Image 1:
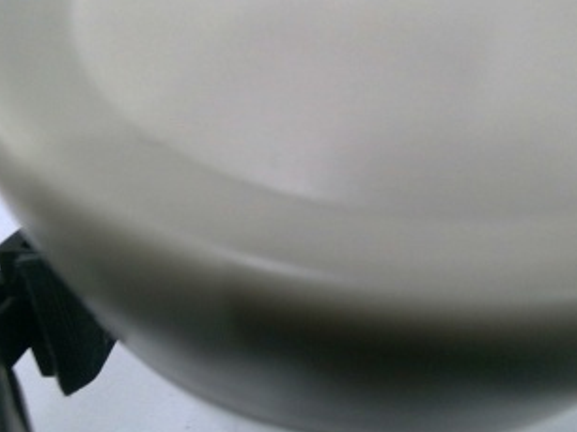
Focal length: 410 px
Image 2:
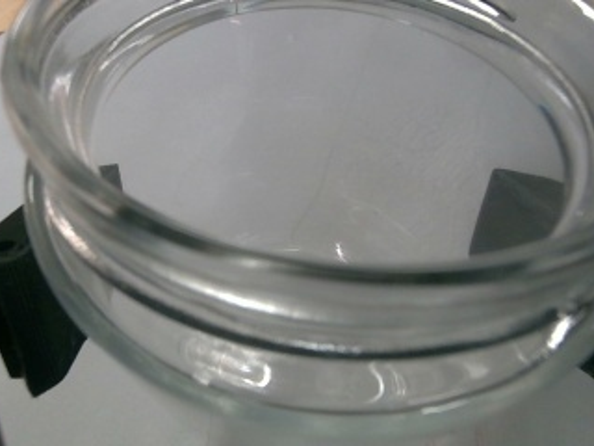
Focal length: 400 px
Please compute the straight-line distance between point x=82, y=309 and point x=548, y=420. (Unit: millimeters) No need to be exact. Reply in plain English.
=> Straight line: 215 millimetres.
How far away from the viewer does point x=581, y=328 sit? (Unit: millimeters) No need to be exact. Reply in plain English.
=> 74 millimetres.
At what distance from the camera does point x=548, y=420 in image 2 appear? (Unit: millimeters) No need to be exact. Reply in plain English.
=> Roughly 195 millimetres from the viewpoint.
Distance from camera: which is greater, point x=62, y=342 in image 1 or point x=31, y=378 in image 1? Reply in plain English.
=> Point x=31, y=378 in image 1, by depth.
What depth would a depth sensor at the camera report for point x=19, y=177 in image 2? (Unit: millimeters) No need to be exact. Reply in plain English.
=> 244 millimetres or so.
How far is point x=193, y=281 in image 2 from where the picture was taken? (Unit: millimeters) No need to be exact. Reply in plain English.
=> The depth is 66 millimetres.
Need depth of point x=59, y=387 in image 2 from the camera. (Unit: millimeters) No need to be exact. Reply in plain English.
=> About 181 millimetres.
